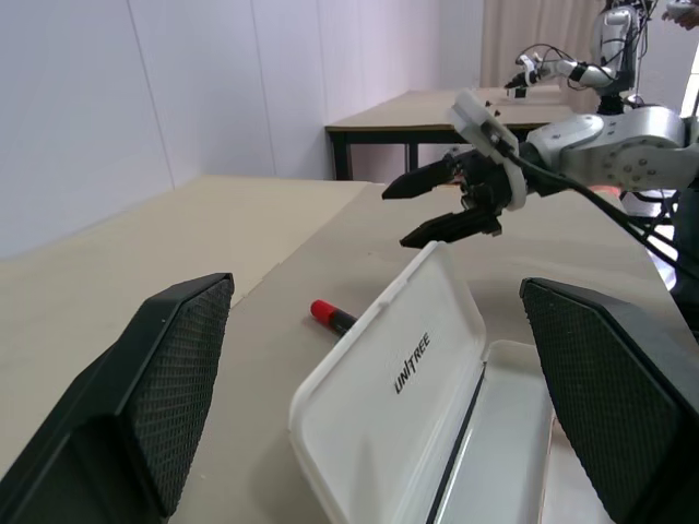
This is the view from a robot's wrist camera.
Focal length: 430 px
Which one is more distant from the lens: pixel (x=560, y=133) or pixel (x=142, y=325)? pixel (x=560, y=133)
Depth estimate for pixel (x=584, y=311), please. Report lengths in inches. 3.1
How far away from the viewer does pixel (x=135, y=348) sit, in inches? 2.5
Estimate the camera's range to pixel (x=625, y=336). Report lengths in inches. 2.7
